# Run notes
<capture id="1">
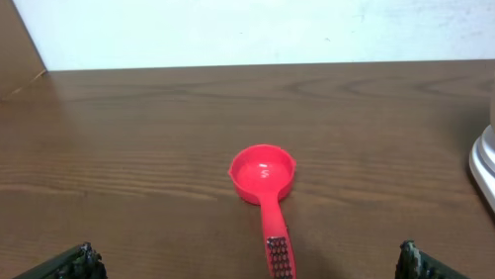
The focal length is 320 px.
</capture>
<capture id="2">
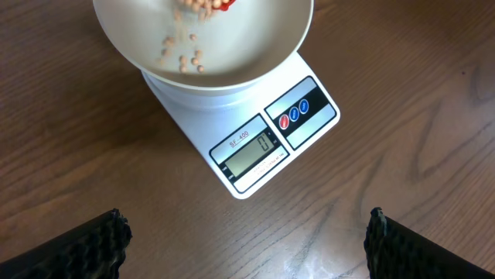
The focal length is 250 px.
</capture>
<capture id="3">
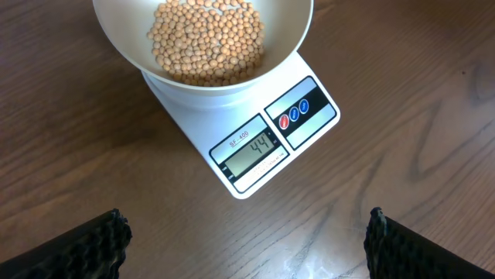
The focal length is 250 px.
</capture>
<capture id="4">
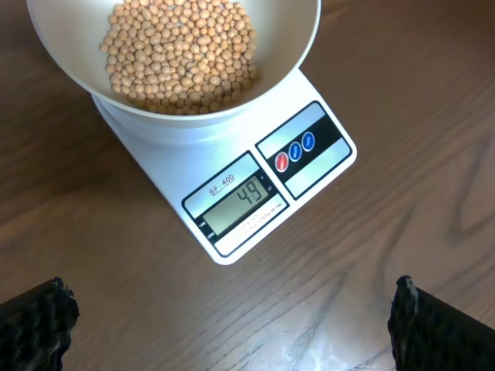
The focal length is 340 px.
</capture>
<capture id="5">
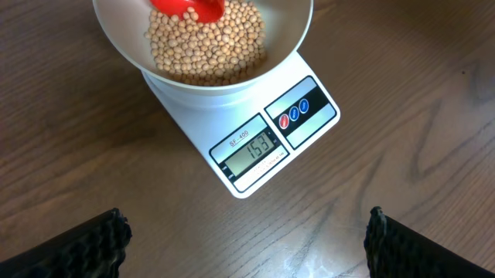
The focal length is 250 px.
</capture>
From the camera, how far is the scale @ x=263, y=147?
0.262 metres
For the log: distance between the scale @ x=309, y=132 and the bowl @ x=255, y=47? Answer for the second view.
0.106 metres
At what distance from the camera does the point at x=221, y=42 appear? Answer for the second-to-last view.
0.250 metres
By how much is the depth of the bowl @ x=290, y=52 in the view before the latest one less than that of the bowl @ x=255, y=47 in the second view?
0.039 metres
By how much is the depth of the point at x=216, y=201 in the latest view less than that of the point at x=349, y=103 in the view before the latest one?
0.046 metres
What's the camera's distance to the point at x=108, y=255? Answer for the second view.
0.086 metres
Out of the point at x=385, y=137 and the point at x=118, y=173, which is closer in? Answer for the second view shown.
the point at x=118, y=173
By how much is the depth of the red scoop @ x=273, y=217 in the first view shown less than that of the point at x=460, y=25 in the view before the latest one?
0.070 metres
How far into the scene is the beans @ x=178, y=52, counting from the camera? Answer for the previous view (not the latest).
0.242 metres
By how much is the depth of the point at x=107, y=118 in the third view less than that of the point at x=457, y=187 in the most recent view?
0.040 metres
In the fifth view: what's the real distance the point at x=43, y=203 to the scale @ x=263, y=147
0.222 metres
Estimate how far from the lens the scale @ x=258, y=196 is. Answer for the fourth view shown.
0.263 metres
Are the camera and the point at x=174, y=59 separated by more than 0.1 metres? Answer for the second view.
yes
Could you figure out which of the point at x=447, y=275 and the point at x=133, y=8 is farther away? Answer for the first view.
the point at x=133, y=8
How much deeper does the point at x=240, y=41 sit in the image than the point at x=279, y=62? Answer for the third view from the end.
0.056 metres
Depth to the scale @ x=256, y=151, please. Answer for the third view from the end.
0.260 metres
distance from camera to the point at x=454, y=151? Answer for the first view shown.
0.358 metres
